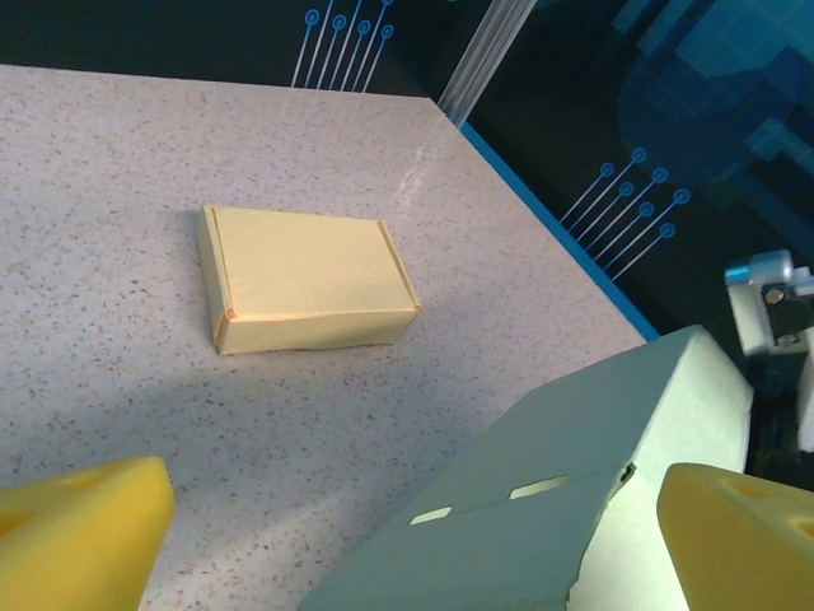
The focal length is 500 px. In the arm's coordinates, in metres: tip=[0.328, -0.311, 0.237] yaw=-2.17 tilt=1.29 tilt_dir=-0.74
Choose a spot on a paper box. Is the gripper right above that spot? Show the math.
Paper box: pixel (295, 280)
Where the gripper would land: below the image
Error right in the image ~ -0.011 m
Error up in the image ~ 0.222 m
Image right, in the arm's axes = (cos(yaw), sin(yaw)) = (cos(-2.17), sin(-2.17)) = (-0.564, -0.826)
Image up, in the arm's axes = (-sin(yaw), cos(yaw)) = (0.826, -0.564)
Move = error right * image right + error up * image up = -0.011 * (-0.564, -0.826) + 0.222 * (0.826, -0.564) = (0.190, -0.116) m
Goal = tip + move = (0.328, -0.311) + (0.190, -0.116) = (0.518, -0.427) m
Distance to move = sqrt(0.190**2 + (-0.116)**2) = 0.223 m
Lined up (within 0.02 m)? 0.223 >= 0.02, so no
